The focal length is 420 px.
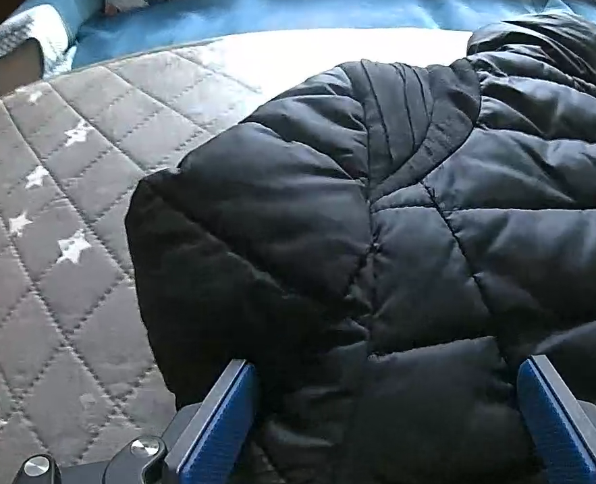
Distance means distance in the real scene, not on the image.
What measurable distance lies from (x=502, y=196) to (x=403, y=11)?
1.61 m

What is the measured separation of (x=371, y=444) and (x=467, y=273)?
0.233ft

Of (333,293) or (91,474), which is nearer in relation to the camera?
(91,474)

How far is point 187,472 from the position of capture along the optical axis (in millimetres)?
72

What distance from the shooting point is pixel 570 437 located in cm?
6.6

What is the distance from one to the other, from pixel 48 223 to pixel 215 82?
215 millimetres

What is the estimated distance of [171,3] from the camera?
1.64m

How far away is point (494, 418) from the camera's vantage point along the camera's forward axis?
11.1 cm

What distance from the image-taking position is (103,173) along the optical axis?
13.57 inches

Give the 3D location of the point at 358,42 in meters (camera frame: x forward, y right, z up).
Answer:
(0.431, 0.061, 0.229)

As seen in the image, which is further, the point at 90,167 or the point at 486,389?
the point at 90,167

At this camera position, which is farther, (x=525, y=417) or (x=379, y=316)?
(x=379, y=316)

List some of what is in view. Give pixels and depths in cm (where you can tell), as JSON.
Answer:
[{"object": "black puffer jacket", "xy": [494, 254], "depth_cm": 14.4}, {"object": "grey star-quilted mattress", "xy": [15, 200]}]

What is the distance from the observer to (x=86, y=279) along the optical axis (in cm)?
28.4

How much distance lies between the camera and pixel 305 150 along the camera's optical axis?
0.592 ft

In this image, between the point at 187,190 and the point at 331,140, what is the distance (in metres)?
0.07

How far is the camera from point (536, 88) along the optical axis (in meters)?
0.21

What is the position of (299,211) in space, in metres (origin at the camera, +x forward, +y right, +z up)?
(0.159, 0.000, 0.012)
